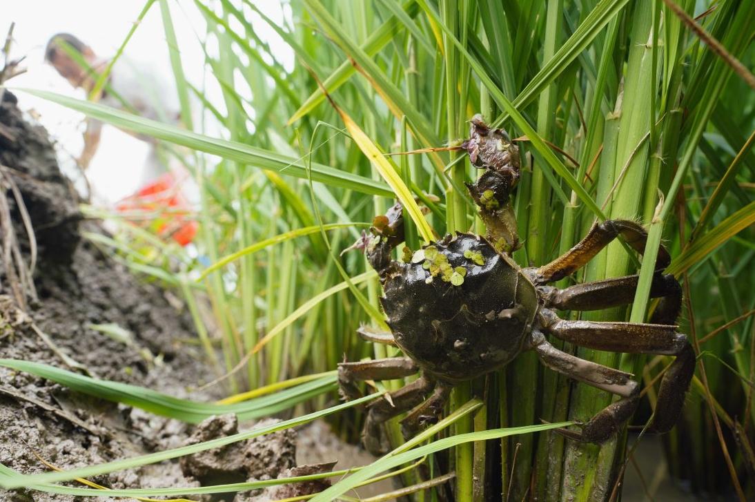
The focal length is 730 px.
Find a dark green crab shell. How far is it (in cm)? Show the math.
Location: (459, 312)
Opposite edges: (387, 315), (537, 306)
Apparent span = sqrt((537 - 387)^2 + (315 - 306)^2) = 150 px
Physical span: about 6.1 cm
Depth = focal length * physical span / apparent span = 730 * 6.1 / 150 = 29.7 cm
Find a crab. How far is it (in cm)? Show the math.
Location: (507, 313)
Opposite edges: (380, 300), (685, 337)
Apparent span = sqrt((685 - 380)^2 + (337 - 300)^2) = 307 px
Physical span: about 12.4 cm
Depth = focal length * physical span / apparent span = 730 * 12.4 / 307 = 29.5 cm
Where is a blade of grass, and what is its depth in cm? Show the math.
Location: (219, 146)
Opposite edges: (19, 88), (391, 194)
Apparent span = sqrt((391 - 19)^2 + (194 - 88)^2) = 387 px
Physical span: about 15.5 cm
Depth = focal length * physical span / apparent span = 730 * 15.5 / 387 = 29.2 cm
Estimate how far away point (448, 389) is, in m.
0.319
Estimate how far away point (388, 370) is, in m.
0.333
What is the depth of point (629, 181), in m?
0.277
